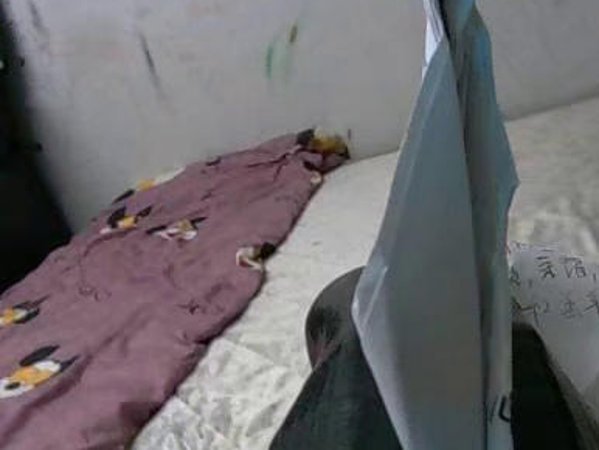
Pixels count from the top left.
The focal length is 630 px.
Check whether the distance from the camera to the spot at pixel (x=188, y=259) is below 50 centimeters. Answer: nope
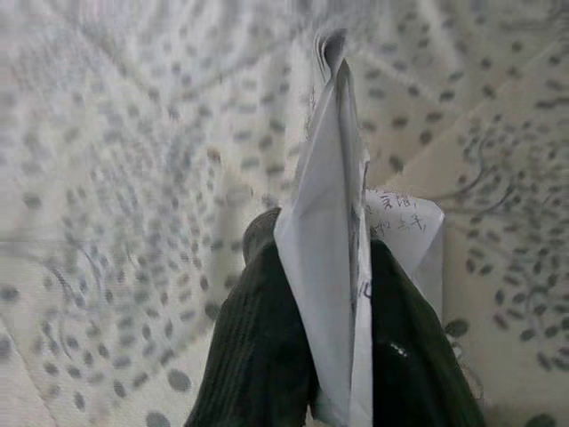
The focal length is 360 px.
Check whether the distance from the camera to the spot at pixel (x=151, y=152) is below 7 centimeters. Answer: nope
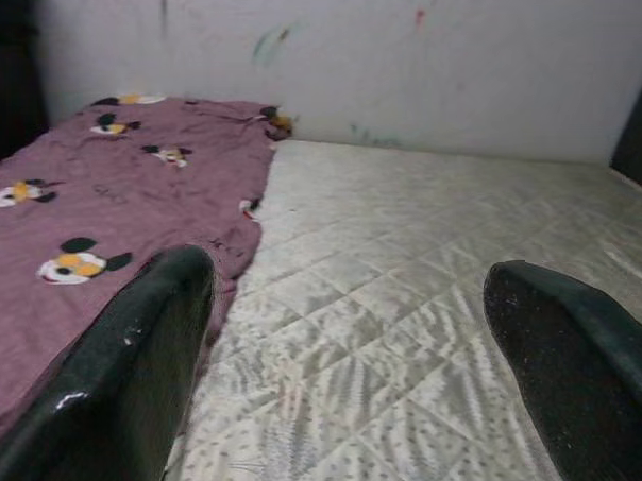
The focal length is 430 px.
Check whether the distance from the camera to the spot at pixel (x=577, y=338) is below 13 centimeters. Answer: yep
